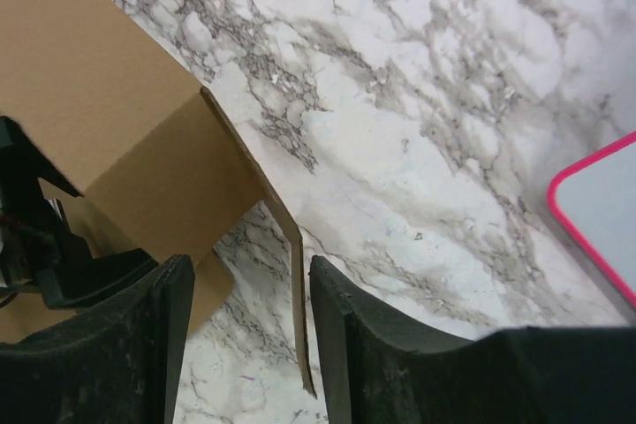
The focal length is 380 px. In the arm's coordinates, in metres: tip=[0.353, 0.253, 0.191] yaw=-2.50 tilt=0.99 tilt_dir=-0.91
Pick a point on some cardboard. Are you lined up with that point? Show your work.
Cardboard: pixel (51, 62)
Spot straight below the gripper: (263, 261)
Gap right in the image ≈ -0.075 m
Gap up in the image ≈ 0.077 m
Image right, in the arm's axes = (cos(yaw), sin(yaw)) = (cos(-2.50), sin(-2.50)) = (-0.801, -0.598)
Image up, in the arm's axes = (-sin(yaw), cos(yaw)) = (0.598, -0.801)
Move = gap right × image right + gap up × image up = -0.075 × (-0.801, -0.598) + 0.077 × (0.598, -0.801) = (0.106, -0.017) m
New position = tip + move = (0.353, 0.253) + (0.106, -0.017) = (0.459, 0.236) m
Length of the move = √(0.106² + (-0.017)²) = 0.107 m
Lined up (within 0.02 m)? 0.107 ≥ 0.02, so no
